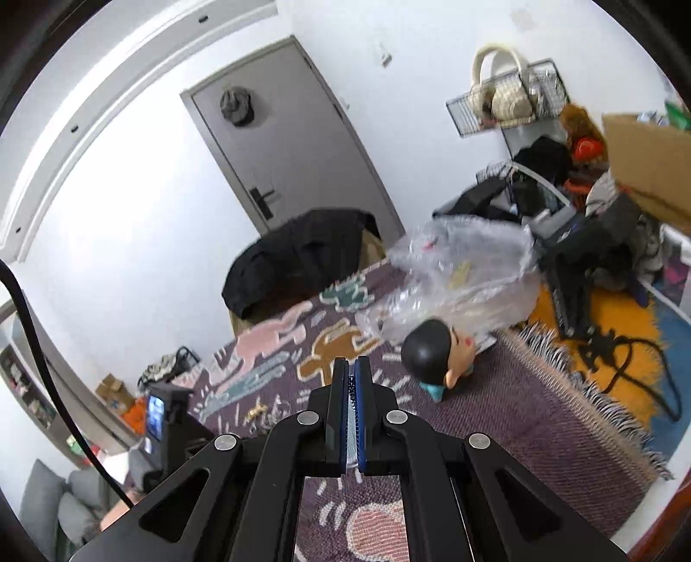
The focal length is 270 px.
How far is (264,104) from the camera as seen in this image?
133.9cm

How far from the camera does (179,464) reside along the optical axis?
0.604 ft

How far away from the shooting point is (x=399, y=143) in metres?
1.14

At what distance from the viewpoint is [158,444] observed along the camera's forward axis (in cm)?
18.4

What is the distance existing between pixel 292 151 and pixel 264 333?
1406mm

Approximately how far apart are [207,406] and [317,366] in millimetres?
273

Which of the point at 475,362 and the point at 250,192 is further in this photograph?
the point at 250,192

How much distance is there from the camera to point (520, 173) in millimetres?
361

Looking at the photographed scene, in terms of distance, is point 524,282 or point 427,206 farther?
point 427,206

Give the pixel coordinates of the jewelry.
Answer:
(268, 413)

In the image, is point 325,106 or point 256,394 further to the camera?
point 325,106

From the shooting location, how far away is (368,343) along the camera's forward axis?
0.40m

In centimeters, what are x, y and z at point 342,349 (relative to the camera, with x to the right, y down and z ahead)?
(-1.2, 8.3, 41.8)

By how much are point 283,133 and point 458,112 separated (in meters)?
1.35

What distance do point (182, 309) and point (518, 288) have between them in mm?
2091

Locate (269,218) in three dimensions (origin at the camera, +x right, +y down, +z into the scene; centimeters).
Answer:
(-53.3, -52.1, 165.7)

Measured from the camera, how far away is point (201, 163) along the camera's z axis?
140.3cm

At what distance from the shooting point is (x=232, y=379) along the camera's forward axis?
0.51 m
